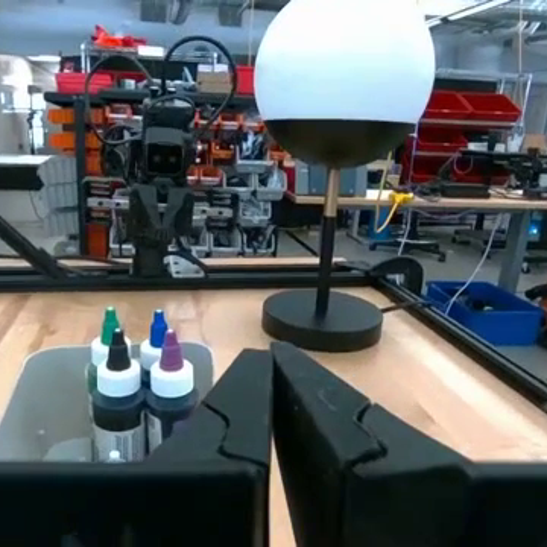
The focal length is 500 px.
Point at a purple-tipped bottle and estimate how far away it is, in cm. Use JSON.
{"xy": [173, 395], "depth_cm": 30.7}
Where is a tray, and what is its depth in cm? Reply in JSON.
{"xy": [41, 433], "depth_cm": 34.9}
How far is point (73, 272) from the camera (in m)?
0.745
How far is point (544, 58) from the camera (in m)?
4.937
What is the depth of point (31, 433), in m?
0.327
